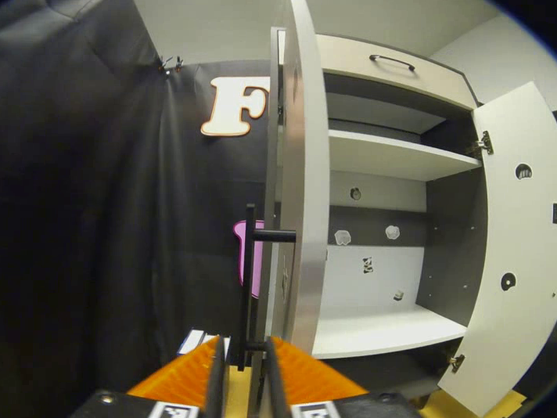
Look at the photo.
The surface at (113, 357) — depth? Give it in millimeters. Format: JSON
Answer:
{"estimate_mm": 501}
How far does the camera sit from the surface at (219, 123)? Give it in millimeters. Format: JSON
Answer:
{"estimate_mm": 737}
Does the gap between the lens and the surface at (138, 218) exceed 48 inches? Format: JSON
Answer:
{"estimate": false}
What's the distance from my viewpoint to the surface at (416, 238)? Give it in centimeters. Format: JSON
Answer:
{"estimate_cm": 56.2}
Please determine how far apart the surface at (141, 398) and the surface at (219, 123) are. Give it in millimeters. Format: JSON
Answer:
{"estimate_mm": 798}
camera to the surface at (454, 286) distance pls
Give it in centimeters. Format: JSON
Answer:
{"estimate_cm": 37.1}
